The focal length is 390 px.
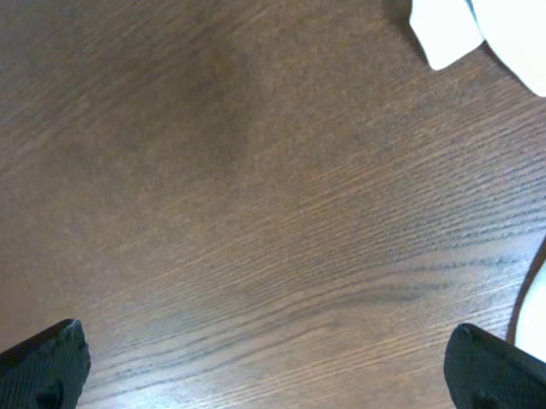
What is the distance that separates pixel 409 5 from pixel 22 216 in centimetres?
26.8

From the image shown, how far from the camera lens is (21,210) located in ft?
0.851

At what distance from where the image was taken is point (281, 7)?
19.7cm

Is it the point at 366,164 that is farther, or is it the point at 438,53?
the point at 366,164

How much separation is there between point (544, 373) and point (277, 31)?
0.601 feet

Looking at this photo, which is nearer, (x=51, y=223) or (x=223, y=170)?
(x=223, y=170)

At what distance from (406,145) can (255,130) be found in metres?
0.080

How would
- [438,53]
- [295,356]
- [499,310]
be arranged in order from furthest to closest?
[295,356]
[499,310]
[438,53]

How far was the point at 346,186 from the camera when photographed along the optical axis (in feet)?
0.683

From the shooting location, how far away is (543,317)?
19.6cm

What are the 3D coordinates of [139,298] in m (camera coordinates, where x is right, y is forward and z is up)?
(-0.086, 0.251, -0.061)

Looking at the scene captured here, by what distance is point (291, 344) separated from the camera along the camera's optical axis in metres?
0.234

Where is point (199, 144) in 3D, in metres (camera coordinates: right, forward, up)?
(-0.042, 0.222, 0.034)

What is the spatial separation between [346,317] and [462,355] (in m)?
0.136

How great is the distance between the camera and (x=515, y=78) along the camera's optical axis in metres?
0.181

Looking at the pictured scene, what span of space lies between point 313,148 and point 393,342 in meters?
0.117

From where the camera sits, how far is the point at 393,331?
8.59 inches

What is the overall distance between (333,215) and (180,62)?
119 mm

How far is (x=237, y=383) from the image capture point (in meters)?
0.247

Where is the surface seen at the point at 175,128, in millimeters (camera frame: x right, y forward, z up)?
(-56, 223, 44)

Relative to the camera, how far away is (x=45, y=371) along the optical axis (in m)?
0.077

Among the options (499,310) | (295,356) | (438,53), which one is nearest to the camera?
(438,53)
